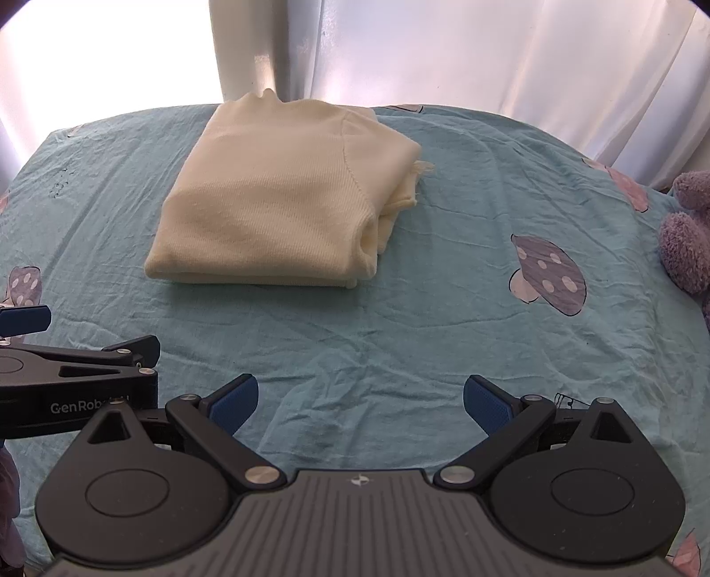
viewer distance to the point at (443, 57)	0.397 meters.
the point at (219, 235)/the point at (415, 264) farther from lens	The point at (415, 264).
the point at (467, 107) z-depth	0.472 meters.
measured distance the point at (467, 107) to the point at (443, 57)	0.103 meters.
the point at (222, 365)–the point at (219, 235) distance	0.098 meters.
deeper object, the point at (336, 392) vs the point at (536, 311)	The point at (536, 311).
